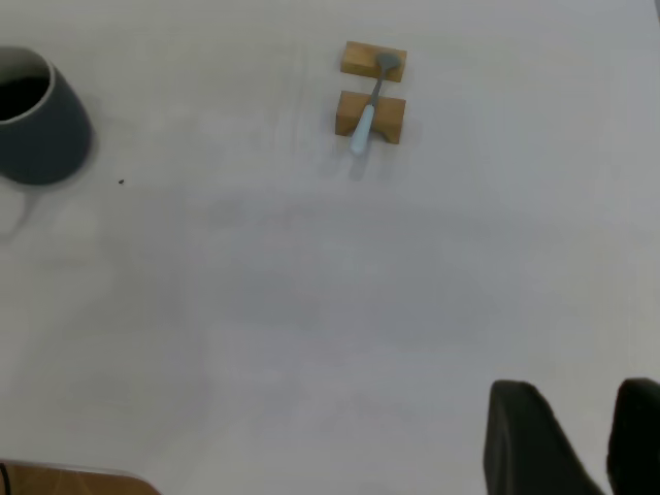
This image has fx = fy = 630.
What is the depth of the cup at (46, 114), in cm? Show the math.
True size: about 10.7 cm
Edges: (46, 60), (46, 185)
Size in the image = 185 - 60 = 125 px
Distance from the camera = focal length * true size / size in the image = 630 * 10.7 / 125 = 53.9 cm
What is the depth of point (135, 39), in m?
0.66
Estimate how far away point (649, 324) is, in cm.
52.3
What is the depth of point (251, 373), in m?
0.49
